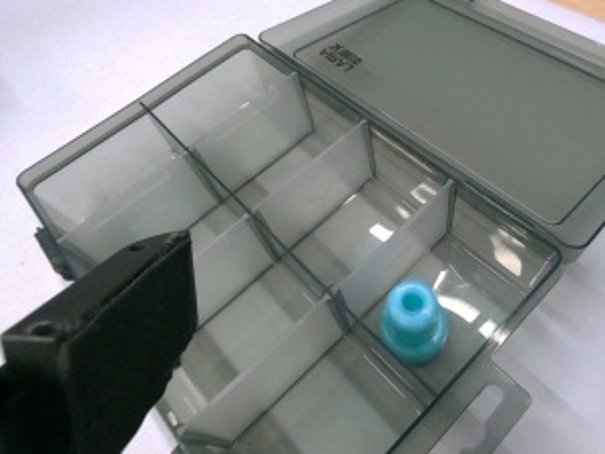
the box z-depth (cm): 17.2
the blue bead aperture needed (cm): 2.4
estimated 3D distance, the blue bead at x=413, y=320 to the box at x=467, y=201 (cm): 5.4
